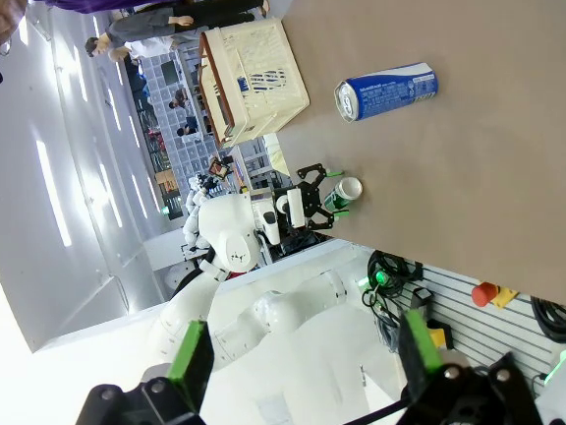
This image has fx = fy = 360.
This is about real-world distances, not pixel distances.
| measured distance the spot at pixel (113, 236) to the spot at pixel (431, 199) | 4.33 m |
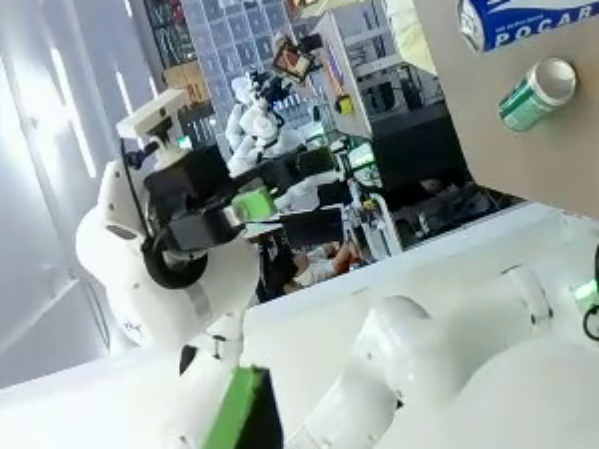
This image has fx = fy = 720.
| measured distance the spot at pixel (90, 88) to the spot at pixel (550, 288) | 4.73 m |
